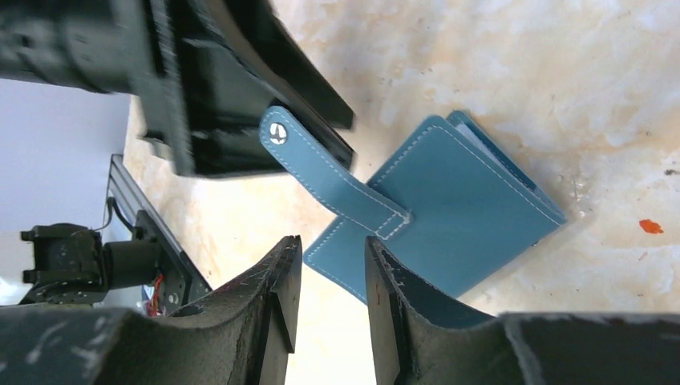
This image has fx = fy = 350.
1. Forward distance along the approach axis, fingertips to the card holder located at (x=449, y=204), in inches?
Still 0.5 inches.
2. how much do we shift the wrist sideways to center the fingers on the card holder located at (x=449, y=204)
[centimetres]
5.1 centimetres right, approximately.
